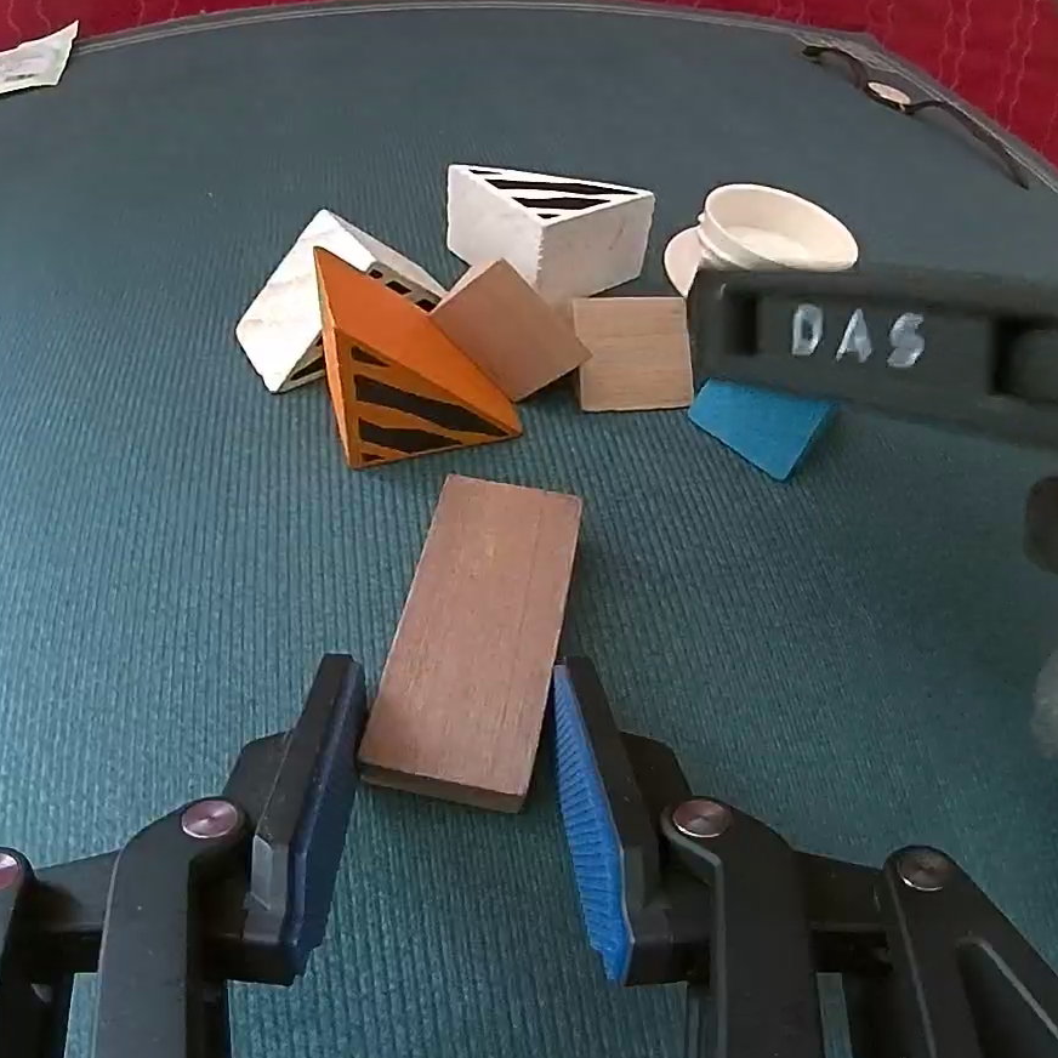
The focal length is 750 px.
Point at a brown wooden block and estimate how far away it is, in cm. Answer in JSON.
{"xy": [468, 667], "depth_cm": 11.9}
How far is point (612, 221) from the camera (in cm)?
19.0
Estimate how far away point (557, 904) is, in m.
0.106
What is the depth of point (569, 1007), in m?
0.094
